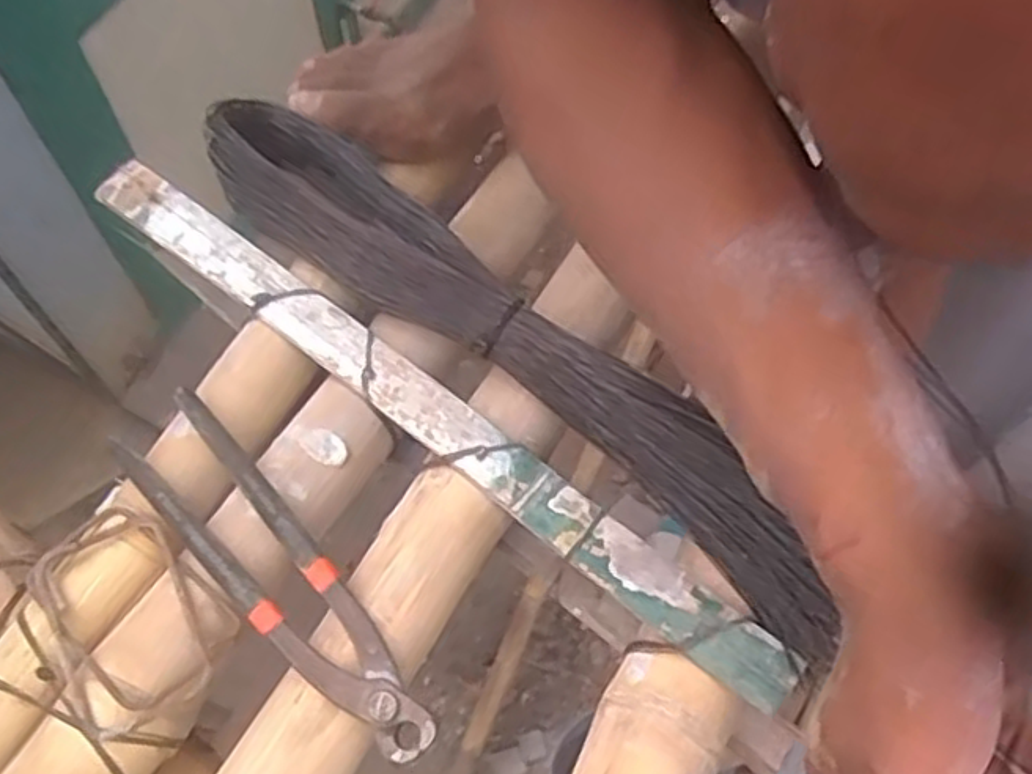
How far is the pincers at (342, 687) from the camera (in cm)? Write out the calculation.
Edges: (125, 444), (387, 760)
Real size ≈ 19.7 cm
Size in pixels = √((387 − 125)² + (760 − 444)²) = 410 px
Focal length ≈ 960 px
Depth = focal length × real size ÷ size in pixels = 960 × 19.7 ÷ 410 = 46.1 cm
